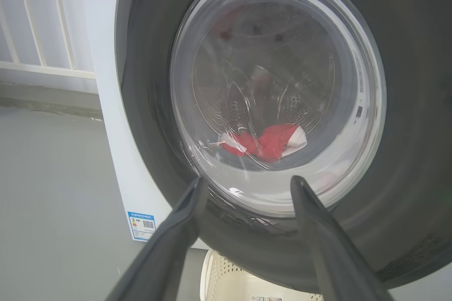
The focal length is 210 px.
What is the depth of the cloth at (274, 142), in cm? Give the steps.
Real size ≈ 17.4 cm
Opposite edges: (227, 150), (306, 138)
Size in pixels = √((306 - 227)² + (150 - 138)²) = 80 px
Distance = focal length × real size / size in pixels = 210 × 17.4 / 80 = 45.7 cm
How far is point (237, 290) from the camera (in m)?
0.540
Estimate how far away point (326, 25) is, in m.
0.316
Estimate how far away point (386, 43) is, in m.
0.277
